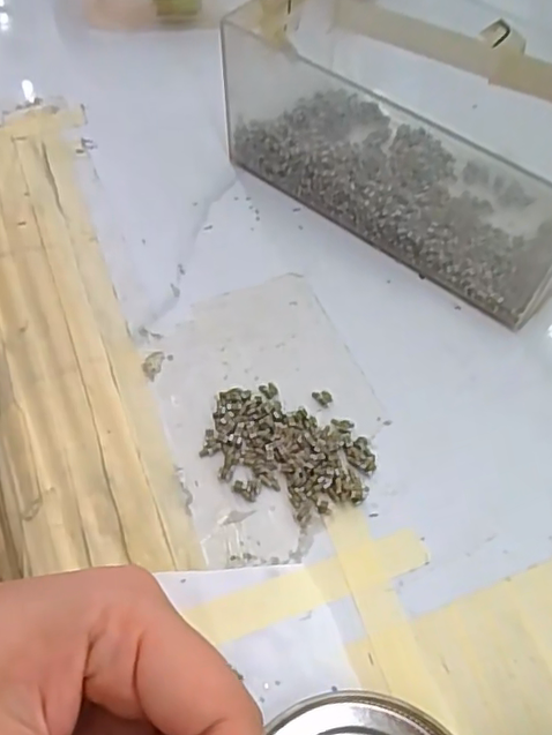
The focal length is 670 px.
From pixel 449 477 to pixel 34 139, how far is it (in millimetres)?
283

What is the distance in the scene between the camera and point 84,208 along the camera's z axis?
34.1 centimetres

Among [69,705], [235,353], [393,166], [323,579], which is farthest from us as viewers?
[393,166]

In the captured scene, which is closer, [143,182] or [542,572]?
[542,572]

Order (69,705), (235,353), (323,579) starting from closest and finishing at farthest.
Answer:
(69,705) → (323,579) → (235,353)

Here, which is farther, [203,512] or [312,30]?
[312,30]

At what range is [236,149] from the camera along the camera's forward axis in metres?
0.35

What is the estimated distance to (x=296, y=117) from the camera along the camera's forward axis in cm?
37.1

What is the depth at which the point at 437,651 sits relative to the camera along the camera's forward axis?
220mm

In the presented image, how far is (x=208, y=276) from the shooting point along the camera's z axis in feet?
1.04

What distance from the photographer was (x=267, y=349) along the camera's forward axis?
294mm

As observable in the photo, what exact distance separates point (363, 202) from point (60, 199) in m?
0.15

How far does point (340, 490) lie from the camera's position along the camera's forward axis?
250mm

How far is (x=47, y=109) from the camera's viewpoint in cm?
38.5

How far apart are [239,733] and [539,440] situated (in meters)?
0.18

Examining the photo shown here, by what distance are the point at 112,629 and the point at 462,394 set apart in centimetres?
18.7

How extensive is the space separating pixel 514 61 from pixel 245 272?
0.15 metres

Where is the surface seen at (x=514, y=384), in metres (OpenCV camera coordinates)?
(0.101, 0.008, 0.289)

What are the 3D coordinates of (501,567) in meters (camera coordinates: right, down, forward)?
(0.082, 0.073, 0.239)

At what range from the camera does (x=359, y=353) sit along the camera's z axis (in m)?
0.29

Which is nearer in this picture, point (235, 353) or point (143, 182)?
point (235, 353)

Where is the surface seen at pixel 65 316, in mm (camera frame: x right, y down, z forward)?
(-92, -21, 290)

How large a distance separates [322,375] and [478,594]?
10.8 centimetres
